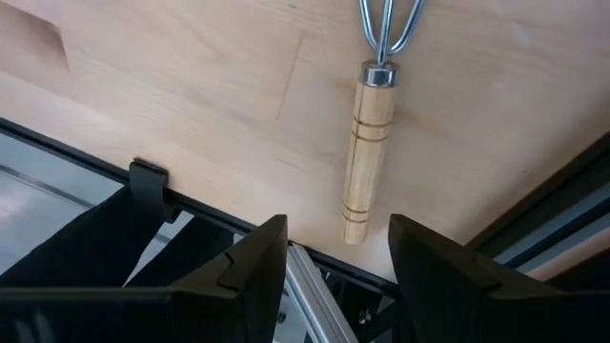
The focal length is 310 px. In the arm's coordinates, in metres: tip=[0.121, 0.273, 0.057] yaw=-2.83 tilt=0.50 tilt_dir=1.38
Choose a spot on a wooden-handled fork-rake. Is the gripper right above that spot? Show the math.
Wooden-handled fork-rake: pixel (367, 143)
Spot straight below the gripper: (354, 150)
Gap right in the image ≈ 0.006 m
Gap up in the image ≈ 0.005 m
Image right, in the arm's axes = (cos(yaw), sin(yaw)) = (cos(-2.83), sin(-2.83)) = (-0.952, -0.307)
Image up, in the arm's axes = (-sin(yaw), cos(yaw)) = (0.307, -0.952)
Move = gap right × image right + gap up × image up = 0.006 × (-0.952, -0.307) + 0.005 × (0.307, -0.952) = (-0.004, -0.007) m
Target = tip + move = (0.121, 0.273) + (-0.004, -0.007) = (0.117, 0.266) m
Distance to move = √((-0.004)² + (-0.007)²) = 0.008 m
Lined up (within 0.02 m)? 0.008 < 0.02, so yes
